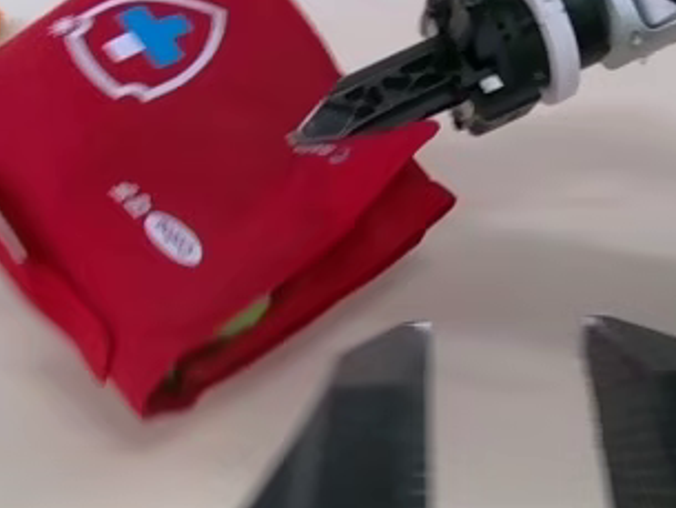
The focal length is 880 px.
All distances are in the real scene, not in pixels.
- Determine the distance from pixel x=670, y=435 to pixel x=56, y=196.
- 0.305 m
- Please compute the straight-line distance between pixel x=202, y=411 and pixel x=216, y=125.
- 0.114 m
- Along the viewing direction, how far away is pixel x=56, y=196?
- 0.341 m
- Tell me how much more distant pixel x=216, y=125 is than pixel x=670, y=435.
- 0.285 m
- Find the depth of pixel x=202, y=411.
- 0.354 m
